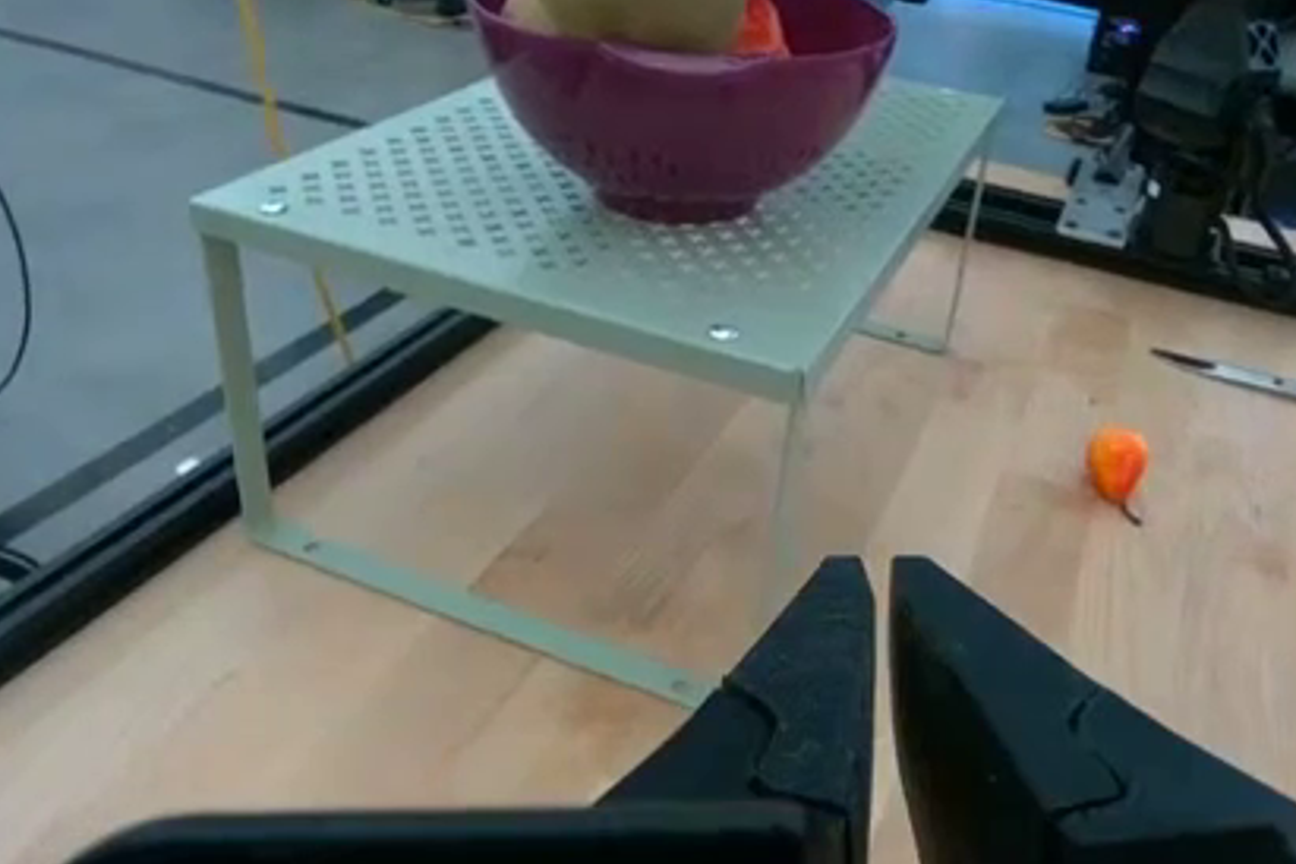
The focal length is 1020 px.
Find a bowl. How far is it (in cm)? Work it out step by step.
Pixel: (688, 134)
Opposite edges: (503, 94), (866, 102)
Size in pixels = √((866 - 503)² + (102 - 94)²) = 363 px
True size ≈ 12.1 cm
Depth = focal length · true size / size in pixels = 1020 · 12.1 / 363 = 34.0 cm
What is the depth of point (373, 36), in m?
3.760
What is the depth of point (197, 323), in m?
2.072
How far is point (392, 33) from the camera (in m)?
3.819
